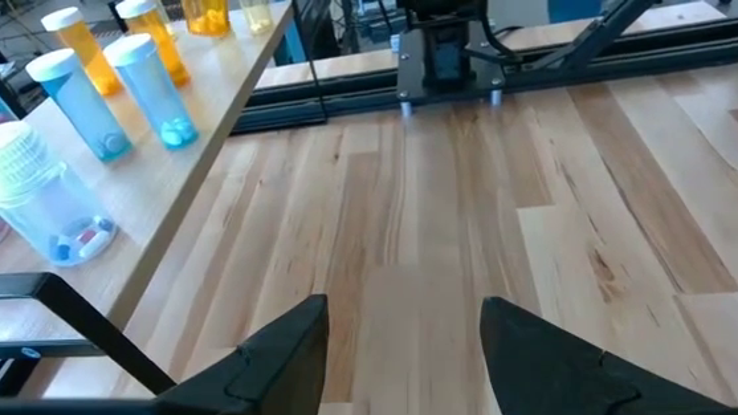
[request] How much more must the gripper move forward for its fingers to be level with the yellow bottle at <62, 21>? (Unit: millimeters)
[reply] 250 mm
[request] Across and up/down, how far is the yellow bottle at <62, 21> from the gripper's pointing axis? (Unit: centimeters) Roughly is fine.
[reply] left by 24 cm, up by 10 cm
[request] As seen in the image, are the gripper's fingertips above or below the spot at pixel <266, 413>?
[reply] above
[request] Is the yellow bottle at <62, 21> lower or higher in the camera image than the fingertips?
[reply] higher
